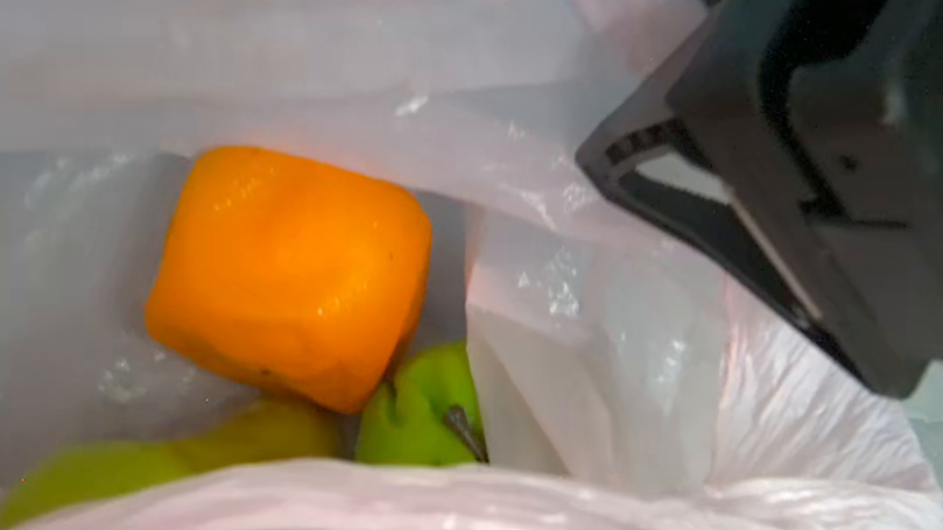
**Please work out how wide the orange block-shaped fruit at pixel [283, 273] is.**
6.2cm.

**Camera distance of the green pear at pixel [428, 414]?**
18.8cm.

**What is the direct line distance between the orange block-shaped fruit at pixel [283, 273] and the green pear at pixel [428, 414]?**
4.6cm.

